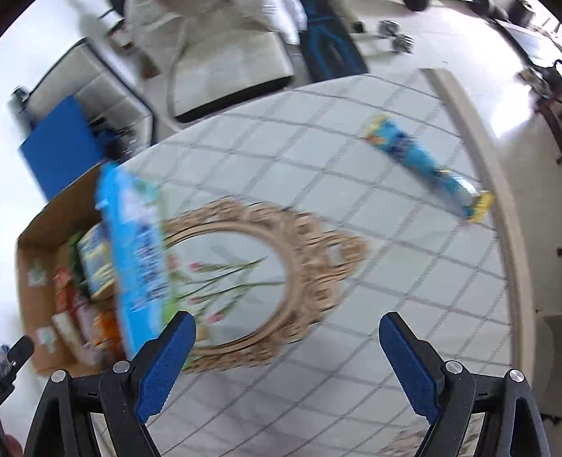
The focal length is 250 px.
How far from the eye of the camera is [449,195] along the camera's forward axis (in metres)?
0.26

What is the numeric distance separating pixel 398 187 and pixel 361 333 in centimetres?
17.5

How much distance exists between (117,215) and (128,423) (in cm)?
22.6

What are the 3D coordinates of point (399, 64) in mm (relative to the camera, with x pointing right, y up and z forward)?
(637, 914, 1045)

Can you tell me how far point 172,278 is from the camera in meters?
0.30

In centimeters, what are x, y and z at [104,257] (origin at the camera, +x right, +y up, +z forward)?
(-23.5, -3.5, 27.2)

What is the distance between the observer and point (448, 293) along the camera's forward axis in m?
0.24

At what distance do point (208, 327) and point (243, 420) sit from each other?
140 mm

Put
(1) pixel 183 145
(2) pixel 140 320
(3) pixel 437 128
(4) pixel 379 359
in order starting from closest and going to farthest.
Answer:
1. (2) pixel 140 320
2. (4) pixel 379 359
3. (3) pixel 437 128
4. (1) pixel 183 145

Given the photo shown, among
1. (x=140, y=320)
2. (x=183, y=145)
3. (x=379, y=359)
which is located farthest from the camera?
(x=183, y=145)

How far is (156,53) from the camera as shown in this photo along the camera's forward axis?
0.73 meters

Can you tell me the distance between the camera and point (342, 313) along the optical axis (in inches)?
10.34

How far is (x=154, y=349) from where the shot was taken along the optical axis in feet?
0.26

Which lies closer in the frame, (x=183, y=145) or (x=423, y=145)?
(x=423, y=145)

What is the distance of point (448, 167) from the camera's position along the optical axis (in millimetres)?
263

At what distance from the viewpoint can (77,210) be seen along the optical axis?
0.932 feet

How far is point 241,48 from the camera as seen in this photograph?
719 mm

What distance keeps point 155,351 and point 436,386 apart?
102 millimetres

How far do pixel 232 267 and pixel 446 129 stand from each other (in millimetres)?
339

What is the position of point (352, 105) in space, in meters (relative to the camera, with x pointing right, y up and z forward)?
(0.094, 0.166, 0.297)

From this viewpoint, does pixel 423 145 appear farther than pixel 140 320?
Yes

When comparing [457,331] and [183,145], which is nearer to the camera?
[457,331]

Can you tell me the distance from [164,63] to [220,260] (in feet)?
3.15
